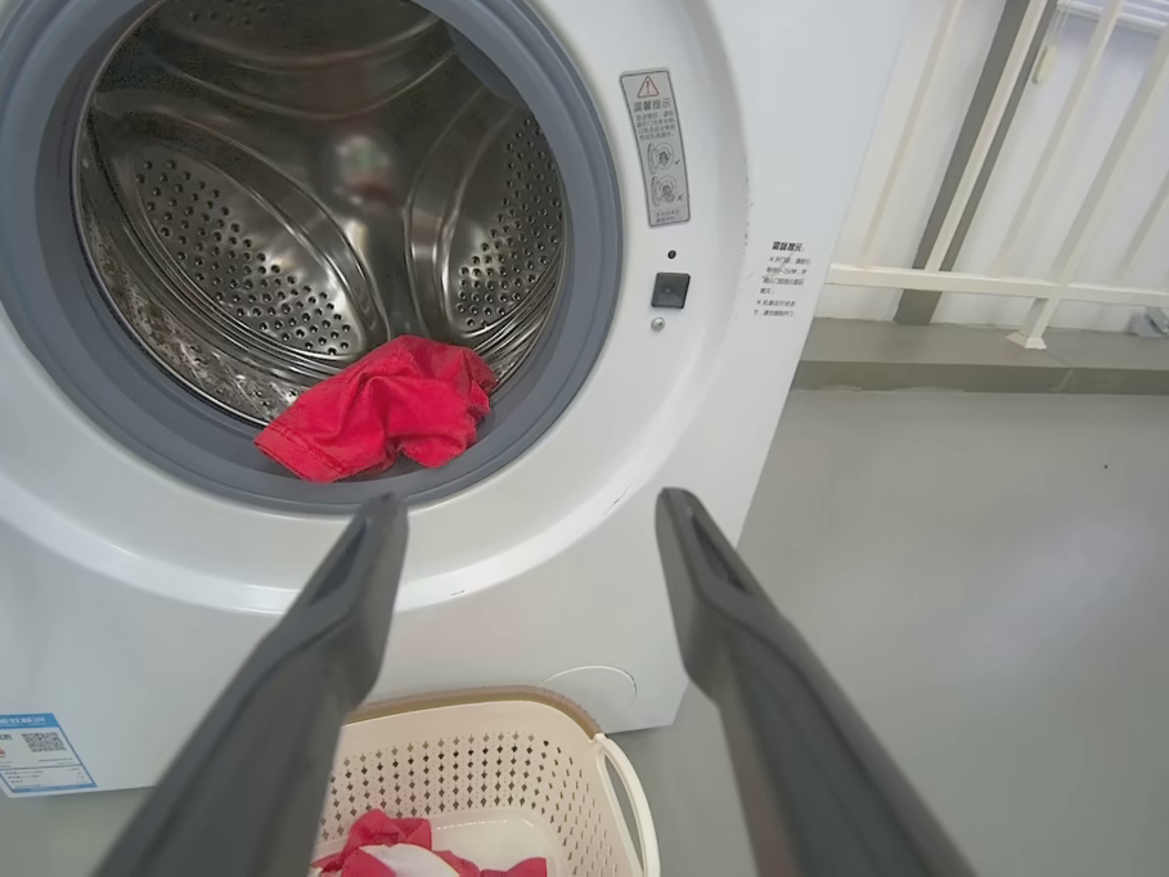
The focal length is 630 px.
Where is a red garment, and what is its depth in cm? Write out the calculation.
Location: (405, 399)
Endpoints: (297, 475), (483, 361)
Span in the image = sqrt((483 - 297)^2 + (475 - 361)^2) = 218 px
Real span ≈ 14.7 cm
Depth = focal length * real span / span in the image = 630 * 14.7 / 218 = 42.5 cm
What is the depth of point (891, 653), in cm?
76.6
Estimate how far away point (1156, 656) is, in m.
0.799
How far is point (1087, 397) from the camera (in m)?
1.528
